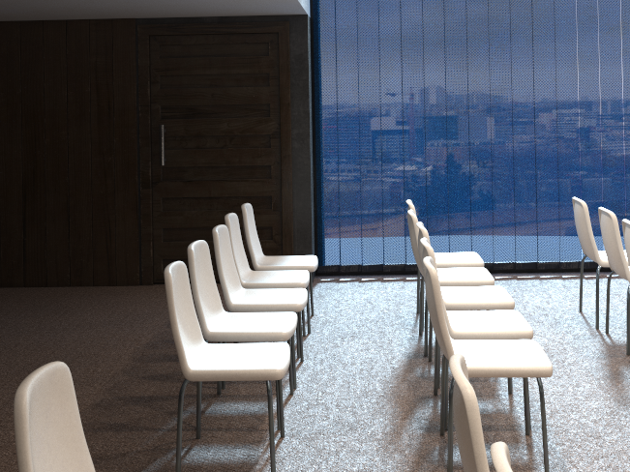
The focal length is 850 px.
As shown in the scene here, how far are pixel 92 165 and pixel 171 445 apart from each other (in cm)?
415

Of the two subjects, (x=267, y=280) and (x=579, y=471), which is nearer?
(x=579, y=471)

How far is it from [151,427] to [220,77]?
3.99m

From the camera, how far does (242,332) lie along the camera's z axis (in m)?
4.47

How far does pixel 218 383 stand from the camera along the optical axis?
499cm

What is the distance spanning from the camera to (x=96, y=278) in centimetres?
803

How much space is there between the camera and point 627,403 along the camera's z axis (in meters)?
4.66

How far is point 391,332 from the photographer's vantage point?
20.3 ft

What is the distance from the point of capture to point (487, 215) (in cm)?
797

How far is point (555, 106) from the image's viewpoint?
306 inches

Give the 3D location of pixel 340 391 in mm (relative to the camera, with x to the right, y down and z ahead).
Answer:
(146, 861, 5002)

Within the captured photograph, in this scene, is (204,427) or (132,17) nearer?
(204,427)

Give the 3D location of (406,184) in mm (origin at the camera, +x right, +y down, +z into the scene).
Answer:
(861, -483, 7947)

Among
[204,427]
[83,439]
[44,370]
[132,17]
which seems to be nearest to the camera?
[44,370]

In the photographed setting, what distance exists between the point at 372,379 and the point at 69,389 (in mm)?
2808

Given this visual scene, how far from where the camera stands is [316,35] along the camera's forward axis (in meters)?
7.79

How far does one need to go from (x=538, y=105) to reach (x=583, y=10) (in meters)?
0.99

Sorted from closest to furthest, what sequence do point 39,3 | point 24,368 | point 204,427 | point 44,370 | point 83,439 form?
point 44,370
point 83,439
point 204,427
point 24,368
point 39,3

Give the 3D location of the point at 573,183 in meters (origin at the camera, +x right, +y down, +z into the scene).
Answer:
(2.41, -0.49, 7.87)

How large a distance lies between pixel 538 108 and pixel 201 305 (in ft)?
14.4

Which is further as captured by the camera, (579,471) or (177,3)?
(177,3)

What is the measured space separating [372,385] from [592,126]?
13.0 feet

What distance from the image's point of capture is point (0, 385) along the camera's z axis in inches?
209
